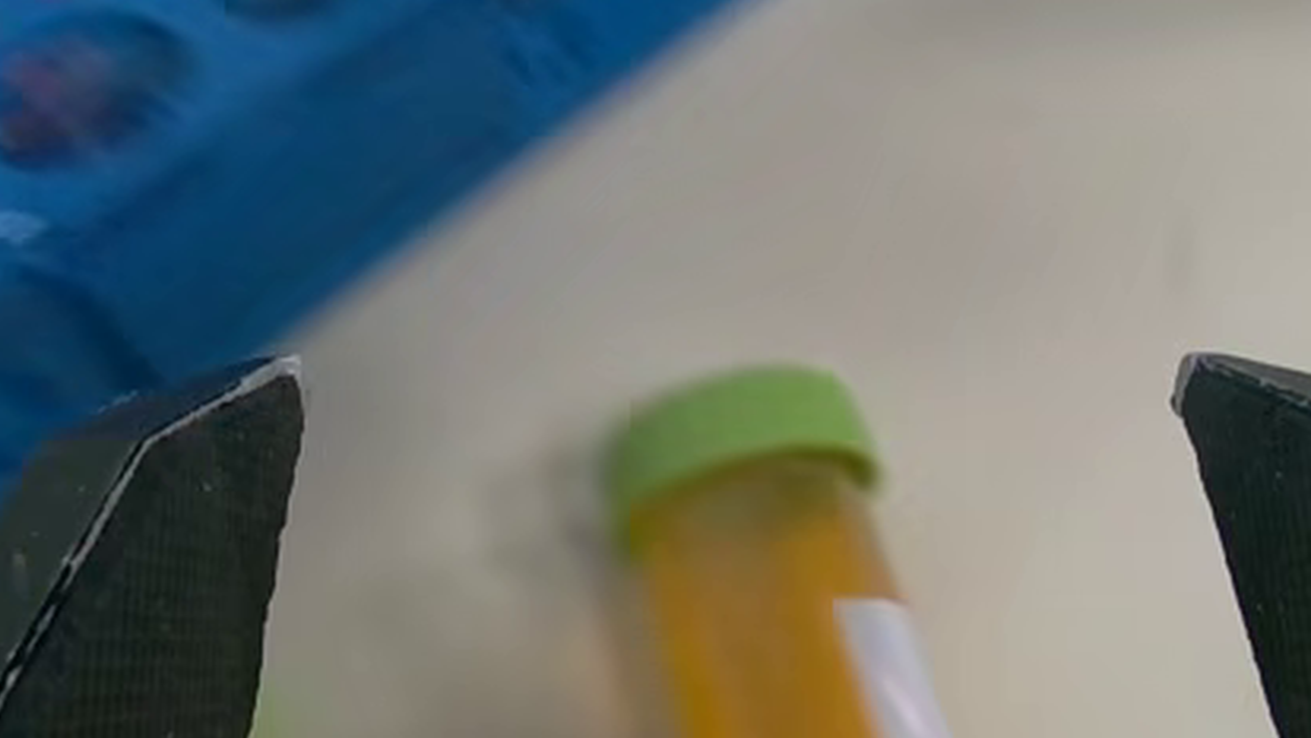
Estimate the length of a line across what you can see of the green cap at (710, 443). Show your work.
Actual span ~ 3.3 cm
Edge pixels: (610, 461), (863, 418)
Apparent span = sqrt((863 - 610)**2 + (461 - 418)**2) = 257 px
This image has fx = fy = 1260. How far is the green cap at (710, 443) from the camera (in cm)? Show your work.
Depth = focal length * actual span / apparent span = 1260 * 3.3 / 257 = 16.2 cm
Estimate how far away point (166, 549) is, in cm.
7.5
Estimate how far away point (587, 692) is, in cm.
16.0
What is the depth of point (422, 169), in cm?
20.3
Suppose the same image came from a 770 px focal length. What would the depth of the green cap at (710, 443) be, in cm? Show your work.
Depth = focal length * actual span / apparent span = 770 * 3.3 / 257 = 9.9 cm
